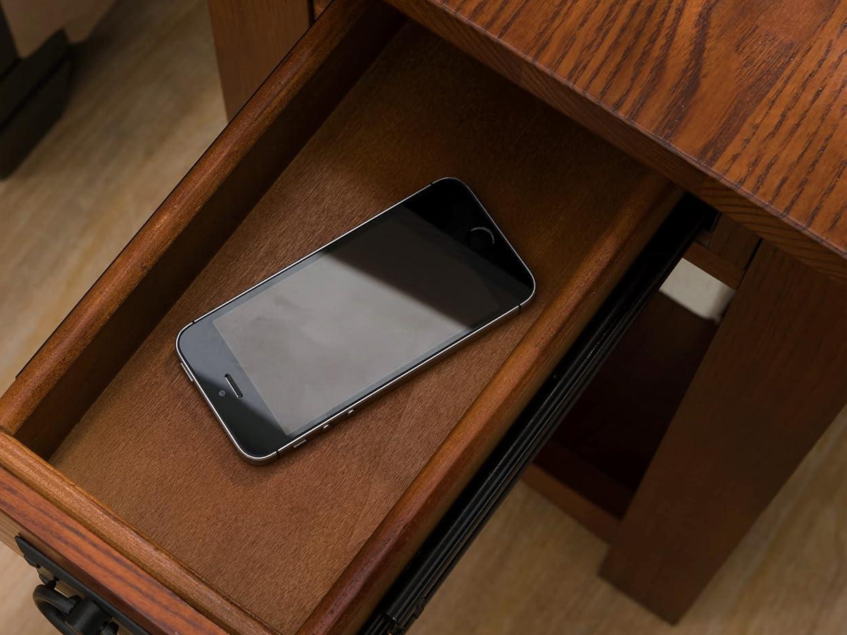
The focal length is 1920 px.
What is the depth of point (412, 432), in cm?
68.3
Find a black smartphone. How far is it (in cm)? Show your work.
Pixel: (353, 319)
Edges: (209, 402), (501, 233)
Size in pixels = √((501 - 209)² + (402 - 233)²) = 337 px
Actual size ≈ 12.2 cm
Distance = focal length × actual size / size in pixels = 1920 × 12.2 / 337 = 69.5 cm
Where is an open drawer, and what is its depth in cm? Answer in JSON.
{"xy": [371, 472], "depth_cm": 67.9}
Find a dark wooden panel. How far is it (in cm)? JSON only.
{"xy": [123, 591], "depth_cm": 59.9}
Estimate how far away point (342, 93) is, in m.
0.722
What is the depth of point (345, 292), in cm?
70.0
